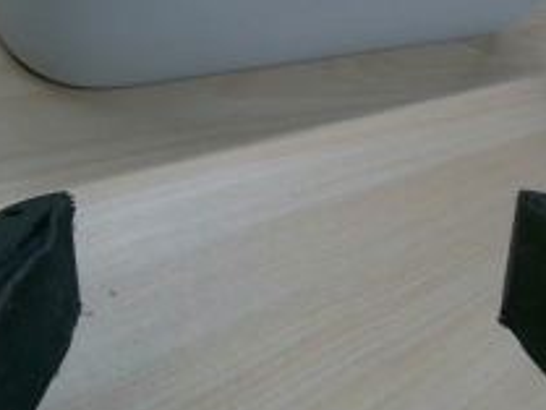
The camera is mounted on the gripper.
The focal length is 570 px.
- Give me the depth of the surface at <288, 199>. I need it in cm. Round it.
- about 20 centimetres
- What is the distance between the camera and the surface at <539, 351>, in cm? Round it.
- about 9 centimetres
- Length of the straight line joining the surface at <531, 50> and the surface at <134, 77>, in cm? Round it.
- about 28 centimetres
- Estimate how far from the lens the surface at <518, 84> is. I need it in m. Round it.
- about 0.33 metres
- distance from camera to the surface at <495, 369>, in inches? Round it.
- about 8 inches
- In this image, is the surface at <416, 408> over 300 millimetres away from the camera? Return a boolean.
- false
